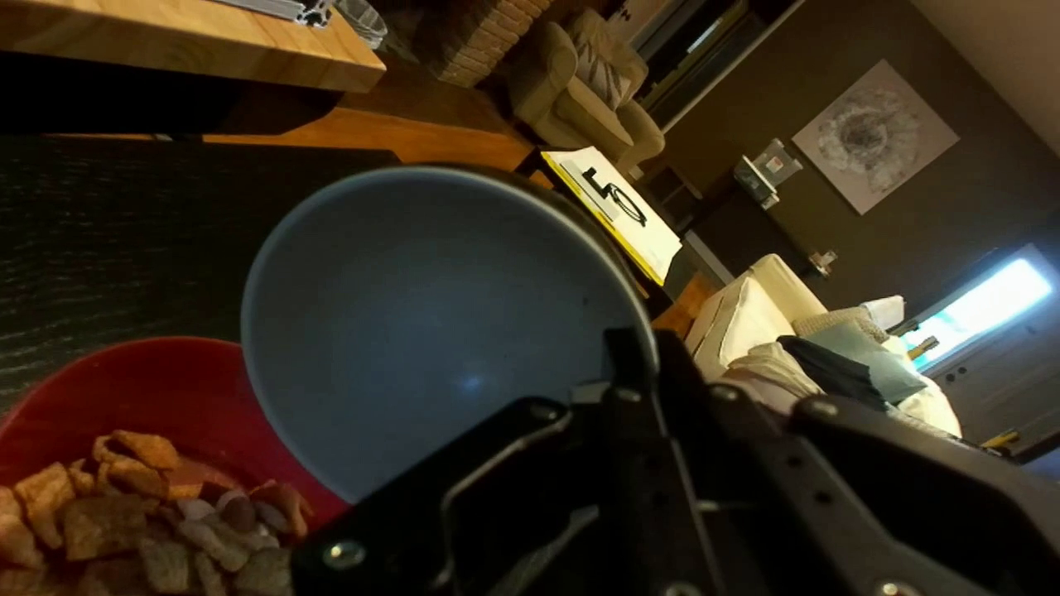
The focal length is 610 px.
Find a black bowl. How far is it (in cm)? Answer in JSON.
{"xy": [439, 323], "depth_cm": 20.0}
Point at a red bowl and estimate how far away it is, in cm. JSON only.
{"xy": [158, 381], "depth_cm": 20.6}
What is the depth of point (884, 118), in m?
4.614
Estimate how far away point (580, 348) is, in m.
0.190
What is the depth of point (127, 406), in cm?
20.2
